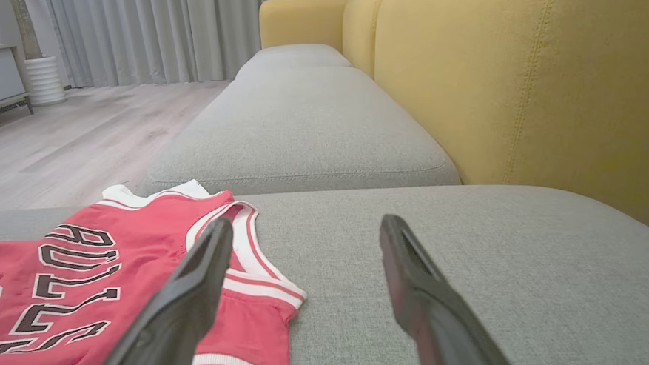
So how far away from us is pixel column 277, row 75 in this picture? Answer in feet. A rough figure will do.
4 feet

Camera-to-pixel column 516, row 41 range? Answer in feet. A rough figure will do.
2 feet

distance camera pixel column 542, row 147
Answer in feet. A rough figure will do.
2 feet

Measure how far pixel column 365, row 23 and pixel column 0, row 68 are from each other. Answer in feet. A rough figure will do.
8 feet

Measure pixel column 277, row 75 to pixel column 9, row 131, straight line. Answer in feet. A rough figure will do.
7 feet

